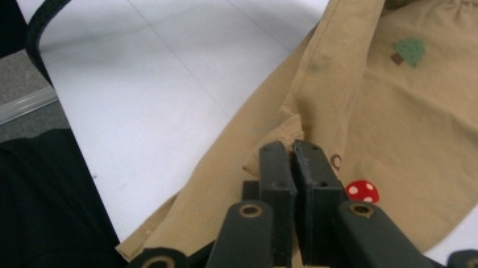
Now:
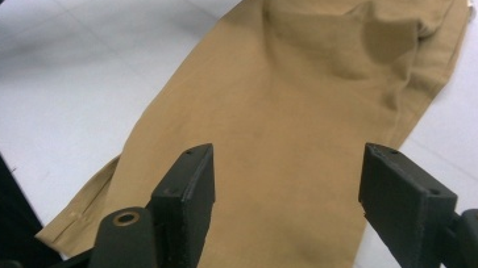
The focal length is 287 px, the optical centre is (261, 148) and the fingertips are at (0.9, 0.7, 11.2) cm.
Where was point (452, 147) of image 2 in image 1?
out of view
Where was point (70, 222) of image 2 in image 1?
[144, 240]
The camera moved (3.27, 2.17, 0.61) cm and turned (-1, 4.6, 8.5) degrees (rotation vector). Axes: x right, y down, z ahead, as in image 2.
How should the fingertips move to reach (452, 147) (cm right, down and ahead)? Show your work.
Same point in image 1: out of view, so can't triangulate
Depth ≈ 19.0 cm
Right of the camera = (x - centre x) · depth / focal length = (452 - 261) · 19.0 / 287 = 12.6 cm
Down from the camera = (y - centre y) · depth / focal length = (147 - 148) · 19.0 / 287 = -0.1 cm
From the fingertips = (right, down, depth) - fingertips = (12.6, -0.1, 19.0) - (0.9, 0.7, 11.2) = (11.7, -0.8, 7.8) cm
Between the fingers? no
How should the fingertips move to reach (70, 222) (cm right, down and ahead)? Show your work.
Same point in image 1: (144, 240)
Lens distortion: small
With the camera's turn undone = (144, 240) rotated by (1, -4.6, -8.5) degrees = (132, 256)
Parallax in x = 132 - 70 = 62 px
Pixels from centre = 132 - 261 = -129 px
Depth = (focal length · move right - pixels from centre · move ahead) / parallax = (287 · 3.27 - (-129) · 0.61) / 62 = (938.49 - (-78.69)) / 62 = 1017.18 / 62 = 16.4 cm
Right of the camera = (x - centre x) · depth / focal length = (70 - 261) · 16.4 / 287 = -10.9 cm
Down from the camera = (y - centre y) · depth / focal length = (222 - 148) · 16.4 / 287 = 4.2 cm
From the fingertips = (right, down, depth) - fingertips = (-10.9, 4.2, 16.4) - (0.9, 0.7, 11.2) = (-11.8, 3.5, 5.2) cm
Between the fingers? no
